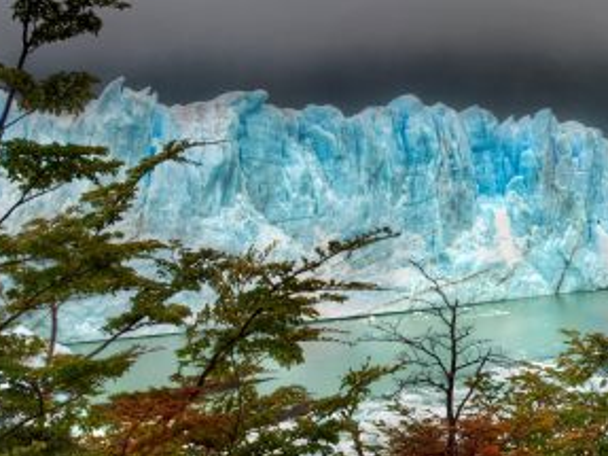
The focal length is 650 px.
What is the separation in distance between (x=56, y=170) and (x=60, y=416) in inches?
65.6

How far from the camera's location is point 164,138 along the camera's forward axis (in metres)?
47.0

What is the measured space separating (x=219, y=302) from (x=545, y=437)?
4.69 meters

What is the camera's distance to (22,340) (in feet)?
23.0

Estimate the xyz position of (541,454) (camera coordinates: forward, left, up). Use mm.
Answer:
(6337, -2152, -2083)

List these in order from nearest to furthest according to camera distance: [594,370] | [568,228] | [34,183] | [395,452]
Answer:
[34,183] → [395,452] → [594,370] → [568,228]

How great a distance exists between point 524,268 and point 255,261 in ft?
163

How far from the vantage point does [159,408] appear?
389 cm

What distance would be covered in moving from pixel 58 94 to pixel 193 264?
146 cm

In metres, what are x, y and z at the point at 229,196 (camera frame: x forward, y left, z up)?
(45.20, 5.25, 2.22)

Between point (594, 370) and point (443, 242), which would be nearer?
point (594, 370)

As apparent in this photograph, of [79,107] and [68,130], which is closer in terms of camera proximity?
[79,107]

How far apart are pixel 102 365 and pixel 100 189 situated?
3.66 ft

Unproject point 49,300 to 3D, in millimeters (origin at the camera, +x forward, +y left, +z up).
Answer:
(4035, 1628, -461)

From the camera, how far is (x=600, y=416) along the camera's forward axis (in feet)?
25.1

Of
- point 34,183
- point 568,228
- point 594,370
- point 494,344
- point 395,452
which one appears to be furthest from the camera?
point 568,228

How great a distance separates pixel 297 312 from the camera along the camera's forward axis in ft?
15.9

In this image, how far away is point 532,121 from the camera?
55.6 metres

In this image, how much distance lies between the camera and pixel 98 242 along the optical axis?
13.0 feet

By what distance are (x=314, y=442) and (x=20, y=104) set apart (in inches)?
139

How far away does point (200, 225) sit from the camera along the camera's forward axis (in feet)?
143

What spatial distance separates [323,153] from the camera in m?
50.5
